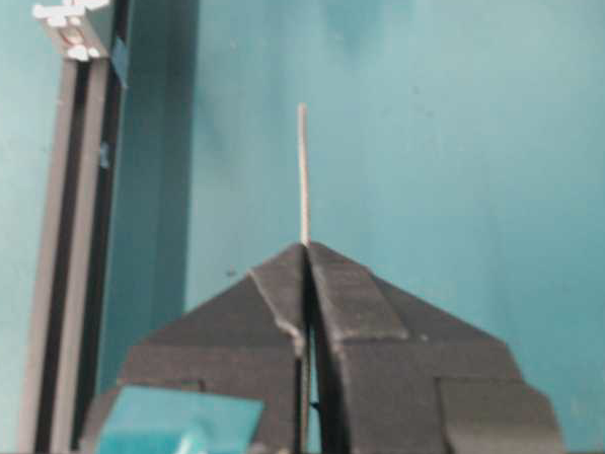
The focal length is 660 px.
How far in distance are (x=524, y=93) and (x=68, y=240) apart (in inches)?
7.92

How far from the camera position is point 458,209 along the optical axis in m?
0.276

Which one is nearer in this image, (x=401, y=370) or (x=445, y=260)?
(x=401, y=370)

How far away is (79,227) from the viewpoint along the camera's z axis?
24.1cm

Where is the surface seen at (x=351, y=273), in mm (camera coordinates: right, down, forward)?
(9, 8, 117)

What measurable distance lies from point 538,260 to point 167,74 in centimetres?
18.3

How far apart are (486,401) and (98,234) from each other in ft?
0.656

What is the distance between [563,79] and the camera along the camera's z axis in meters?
0.294

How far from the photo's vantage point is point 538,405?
2.94 inches

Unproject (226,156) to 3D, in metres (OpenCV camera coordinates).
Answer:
(-0.033, -0.031, 0.289)

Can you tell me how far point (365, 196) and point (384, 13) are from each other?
93 millimetres

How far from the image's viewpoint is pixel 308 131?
291 millimetres

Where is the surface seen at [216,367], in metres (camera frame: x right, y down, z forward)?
(-0.010, 0.017, 0.079)

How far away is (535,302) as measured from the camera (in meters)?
0.260

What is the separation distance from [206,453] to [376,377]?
23 mm

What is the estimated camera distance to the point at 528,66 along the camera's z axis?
297mm

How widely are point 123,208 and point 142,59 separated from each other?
0.075 m

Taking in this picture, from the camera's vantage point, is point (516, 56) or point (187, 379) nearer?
point (187, 379)

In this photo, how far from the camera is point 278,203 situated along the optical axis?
0.281m

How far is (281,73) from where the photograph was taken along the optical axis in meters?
0.303

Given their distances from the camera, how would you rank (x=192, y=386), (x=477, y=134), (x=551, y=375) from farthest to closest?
1. (x=477, y=134)
2. (x=551, y=375)
3. (x=192, y=386)

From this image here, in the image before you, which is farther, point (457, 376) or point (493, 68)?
point (493, 68)

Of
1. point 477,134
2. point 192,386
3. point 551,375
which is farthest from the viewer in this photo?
point 477,134
